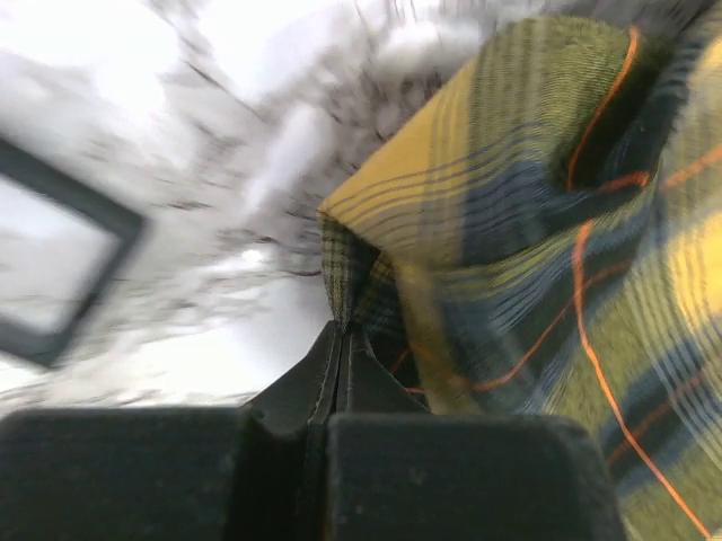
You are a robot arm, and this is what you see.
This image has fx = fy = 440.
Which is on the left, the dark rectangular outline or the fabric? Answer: the dark rectangular outline
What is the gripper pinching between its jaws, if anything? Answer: a plaid cloth
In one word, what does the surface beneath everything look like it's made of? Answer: marble
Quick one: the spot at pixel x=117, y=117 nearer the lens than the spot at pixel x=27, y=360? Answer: Yep
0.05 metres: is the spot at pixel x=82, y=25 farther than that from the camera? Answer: Yep
